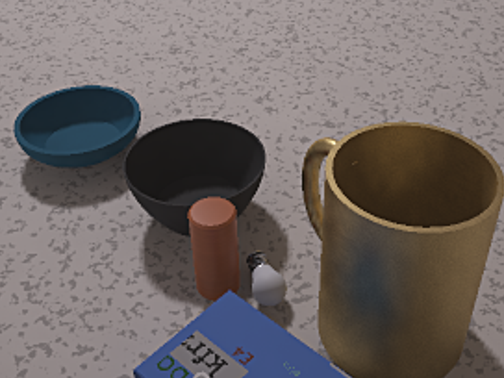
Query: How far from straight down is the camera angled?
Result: 50°
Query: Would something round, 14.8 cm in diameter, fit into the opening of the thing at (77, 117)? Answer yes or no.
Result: no
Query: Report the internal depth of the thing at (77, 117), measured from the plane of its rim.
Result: 2.2 cm
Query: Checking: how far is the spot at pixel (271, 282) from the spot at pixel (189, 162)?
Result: 12.6 cm
